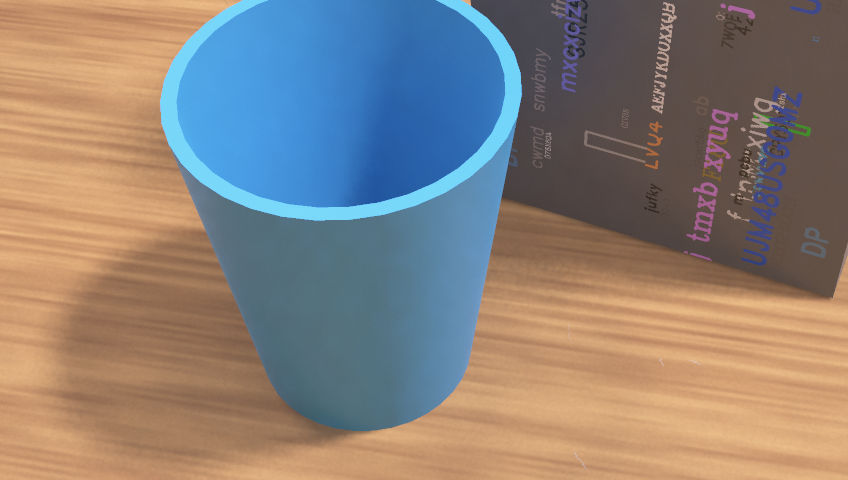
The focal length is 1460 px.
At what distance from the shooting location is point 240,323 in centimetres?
33.0

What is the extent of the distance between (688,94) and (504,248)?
0.062 m

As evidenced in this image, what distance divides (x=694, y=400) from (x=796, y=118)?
64mm

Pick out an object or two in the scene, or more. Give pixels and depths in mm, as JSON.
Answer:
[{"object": "cup", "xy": [348, 138], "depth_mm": 312}]

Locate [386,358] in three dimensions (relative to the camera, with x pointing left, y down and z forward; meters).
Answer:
(0.007, 0.023, 0.285)

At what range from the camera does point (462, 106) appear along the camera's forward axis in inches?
11.52

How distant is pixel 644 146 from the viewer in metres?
0.320

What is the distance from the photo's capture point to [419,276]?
0.872 ft

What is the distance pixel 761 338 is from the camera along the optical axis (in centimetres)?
32.2

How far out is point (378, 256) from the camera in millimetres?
256

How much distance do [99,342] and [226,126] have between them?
68 mm

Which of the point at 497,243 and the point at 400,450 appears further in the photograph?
the point at 497,243

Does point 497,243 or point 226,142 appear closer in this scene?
point 226,142

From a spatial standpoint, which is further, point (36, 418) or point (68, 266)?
point (68, 266)

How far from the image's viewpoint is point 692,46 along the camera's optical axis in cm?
29.4

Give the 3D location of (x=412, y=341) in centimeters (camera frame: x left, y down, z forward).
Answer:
(0.2, 2.0, 28.3)

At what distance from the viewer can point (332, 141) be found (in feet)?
1.023
